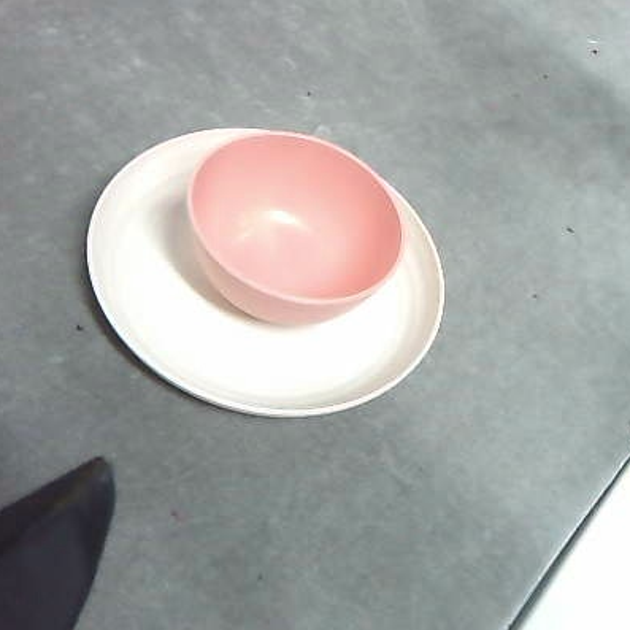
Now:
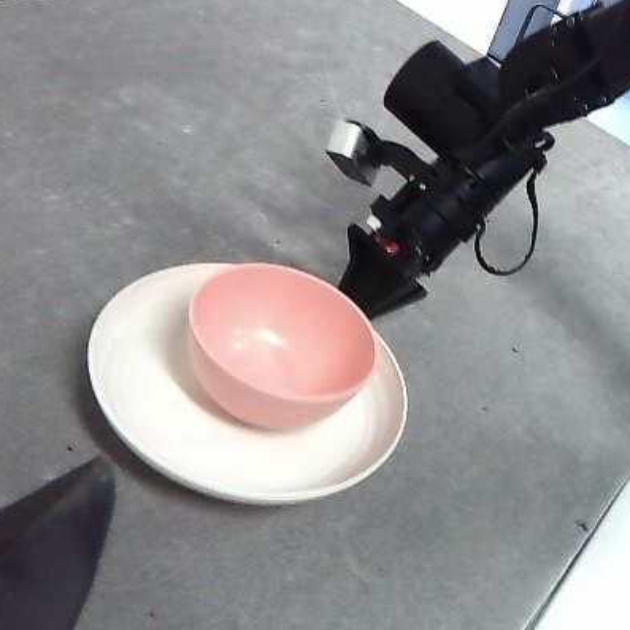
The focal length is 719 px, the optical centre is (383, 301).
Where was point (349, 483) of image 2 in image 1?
[389, 378]
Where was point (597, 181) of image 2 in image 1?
out of view
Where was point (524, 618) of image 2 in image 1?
[572, 525]
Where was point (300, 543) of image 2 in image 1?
[334, 440]
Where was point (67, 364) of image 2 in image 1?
[73, 230]
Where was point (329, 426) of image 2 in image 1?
[366, 311]
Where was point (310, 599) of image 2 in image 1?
[344, 500]
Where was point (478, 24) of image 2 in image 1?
out of view
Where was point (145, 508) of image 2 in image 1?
[164, 397]
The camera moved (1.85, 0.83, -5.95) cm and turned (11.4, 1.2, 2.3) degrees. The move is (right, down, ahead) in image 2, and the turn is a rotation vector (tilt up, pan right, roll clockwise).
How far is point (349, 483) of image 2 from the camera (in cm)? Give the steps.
Same point in image 1: (389, 378)
Lens distortion: small
Without the rotation = (389, 378) rotated by (-11.4, -1.2, -2.3) degrees = (380, 528)
Disparity in y = 528 − 483 = 45 px
Pixels from centre = 528 − 301 = 227 px
Depth = (focal length × move down − pixels from centre × move ahead) ÷ disparity = (719 × 0.83 − 227 × (-5.95)) ÷ 45 = (596.77 − (-1350.65)) ÷ 45 = 1947.42 ÷ 45 = 43.3 cm
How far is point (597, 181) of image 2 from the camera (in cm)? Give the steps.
Same point in image 1: out of view, so can't triangulate
Estimated depth ≈ 88.7 cm
